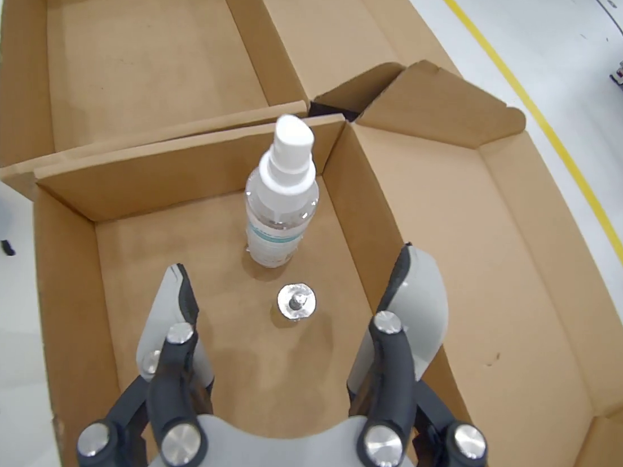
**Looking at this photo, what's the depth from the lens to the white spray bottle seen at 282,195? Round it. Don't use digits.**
twelve centimetres

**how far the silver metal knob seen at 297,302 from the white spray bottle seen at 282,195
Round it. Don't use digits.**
eleven centimetres

